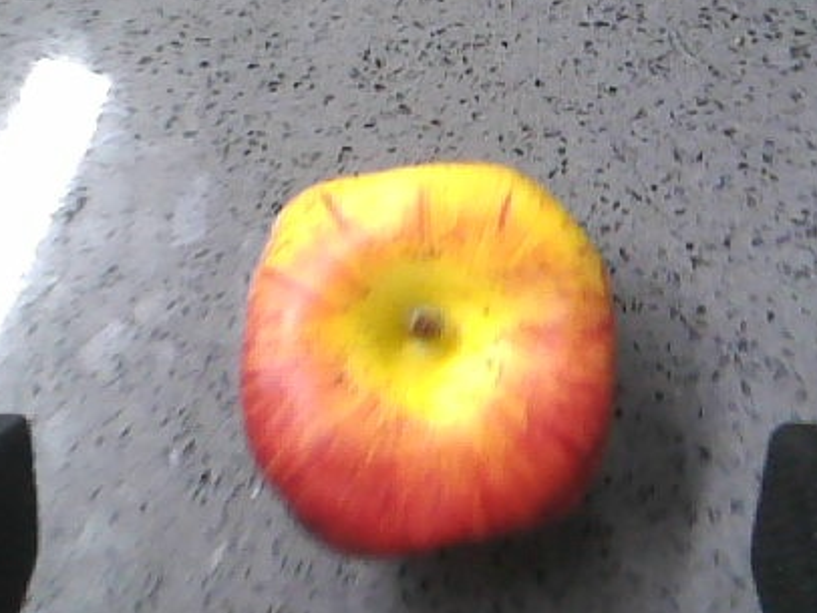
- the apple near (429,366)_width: 6.0 cm
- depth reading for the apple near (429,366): 16.0 cm
